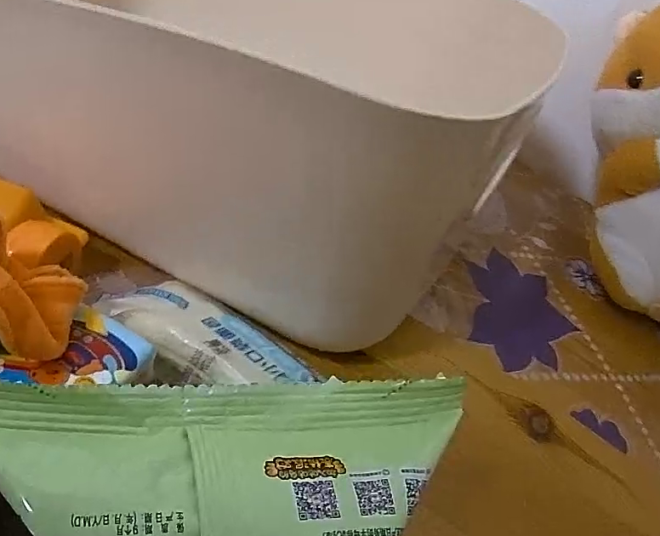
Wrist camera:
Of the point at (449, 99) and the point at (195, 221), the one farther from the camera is the point at (449, 99).
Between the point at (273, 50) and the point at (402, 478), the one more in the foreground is the point at (402, 478).
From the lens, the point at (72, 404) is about 0.101 metres away.
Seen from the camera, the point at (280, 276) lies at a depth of 0.218 metres.
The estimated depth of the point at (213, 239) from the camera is 0.220 metres.
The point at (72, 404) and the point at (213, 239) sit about 0.124 metres from each other.
